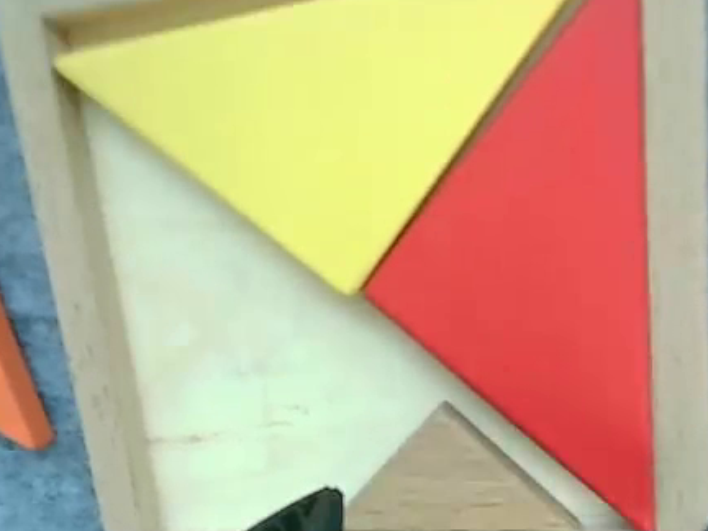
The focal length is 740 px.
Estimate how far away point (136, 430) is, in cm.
15.3
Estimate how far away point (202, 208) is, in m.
0.142
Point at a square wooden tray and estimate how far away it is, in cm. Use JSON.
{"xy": [87, 315], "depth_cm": 14.5}
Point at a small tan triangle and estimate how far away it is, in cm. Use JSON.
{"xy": [458, 479], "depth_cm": 13.6}
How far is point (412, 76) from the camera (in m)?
0.120
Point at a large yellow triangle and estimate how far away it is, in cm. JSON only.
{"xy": [331, 112], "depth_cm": 12.4}
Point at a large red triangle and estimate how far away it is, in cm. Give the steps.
Location: (553, 258)
Opposite edges: (383, 262), (647, 255)
Apparent size = √((647 - 383)² + (262 - 255)²) = 264 px
Actual size ≈ 4.4 cm
Depth = focal length · actual size / apparent size = 740 · 4.4 / 264 = 12.3 cm
